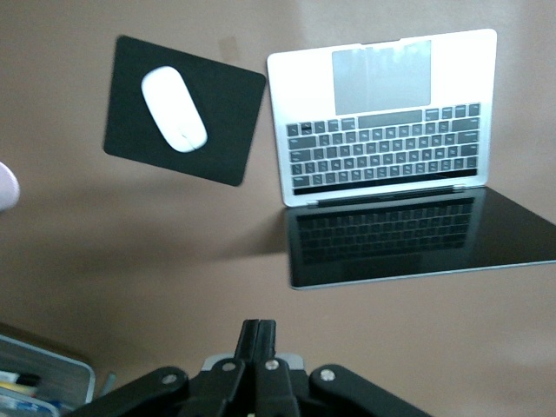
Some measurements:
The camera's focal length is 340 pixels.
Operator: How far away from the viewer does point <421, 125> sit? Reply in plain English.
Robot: The depth of point <421, 125> is 47.1 cm.
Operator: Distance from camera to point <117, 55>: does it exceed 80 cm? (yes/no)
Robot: no
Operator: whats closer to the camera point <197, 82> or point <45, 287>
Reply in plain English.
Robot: In the comparison between point <197, 82> and point <45, 287>, the closer to the camera is point <197, 82>.
